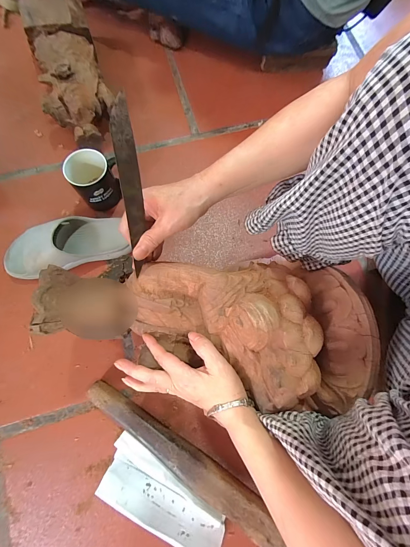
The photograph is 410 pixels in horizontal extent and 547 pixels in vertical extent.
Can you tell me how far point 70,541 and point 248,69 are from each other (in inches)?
41.70

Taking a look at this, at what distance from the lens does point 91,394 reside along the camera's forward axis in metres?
0.441

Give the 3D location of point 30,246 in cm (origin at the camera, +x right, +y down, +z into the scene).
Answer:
(-32.3, -5.0, 47.9)

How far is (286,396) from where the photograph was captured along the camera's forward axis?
279mm

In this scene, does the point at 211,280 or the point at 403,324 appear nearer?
the point at 211,280

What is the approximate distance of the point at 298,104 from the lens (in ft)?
0.958

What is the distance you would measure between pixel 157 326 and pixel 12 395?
1.107ft

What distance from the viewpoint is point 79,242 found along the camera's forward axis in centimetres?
50.5

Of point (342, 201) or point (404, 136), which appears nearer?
point (404, 136)

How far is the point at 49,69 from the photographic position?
0.525m

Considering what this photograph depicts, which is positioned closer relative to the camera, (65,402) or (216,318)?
(216,318)

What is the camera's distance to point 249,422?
28.7cm

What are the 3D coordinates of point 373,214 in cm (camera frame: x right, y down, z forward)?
(13.3, -4.6, 20.4)

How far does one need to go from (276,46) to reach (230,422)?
0.753m

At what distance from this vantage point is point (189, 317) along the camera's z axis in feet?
1.121

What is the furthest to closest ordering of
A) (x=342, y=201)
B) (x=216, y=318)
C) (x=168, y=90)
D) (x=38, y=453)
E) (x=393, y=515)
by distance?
1. (x=168, y=90)
2. (x=38, y=453)
3. (x=216, y=318)
4. (x=342, y=201)
5. (x=393, y=515)

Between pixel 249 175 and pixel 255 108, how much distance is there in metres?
0.617

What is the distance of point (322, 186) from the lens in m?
0.229

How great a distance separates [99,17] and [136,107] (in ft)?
1.044

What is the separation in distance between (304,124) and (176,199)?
165 mm

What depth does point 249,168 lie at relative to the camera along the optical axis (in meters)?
0.299

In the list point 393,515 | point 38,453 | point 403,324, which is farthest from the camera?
point 38,453

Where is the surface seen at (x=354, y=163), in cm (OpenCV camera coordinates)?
(11.0, -8.1, 19.0)
